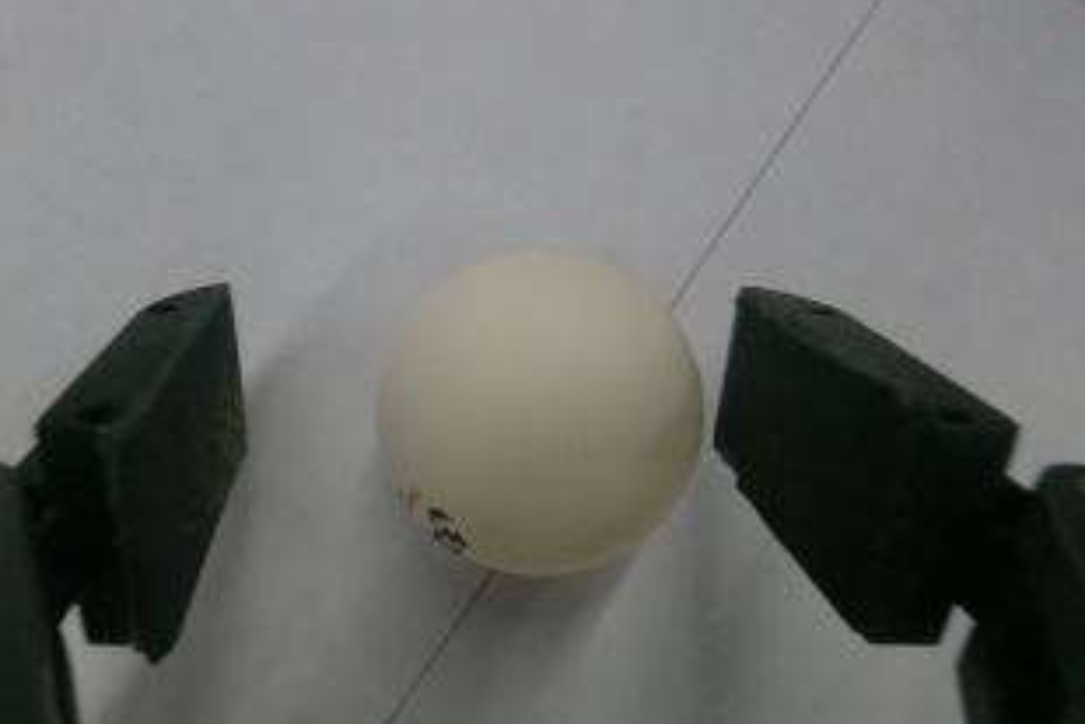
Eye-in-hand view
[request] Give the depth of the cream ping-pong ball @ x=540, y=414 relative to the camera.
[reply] Approximately 77 mm.
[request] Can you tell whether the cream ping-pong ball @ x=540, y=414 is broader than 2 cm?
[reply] Yes.
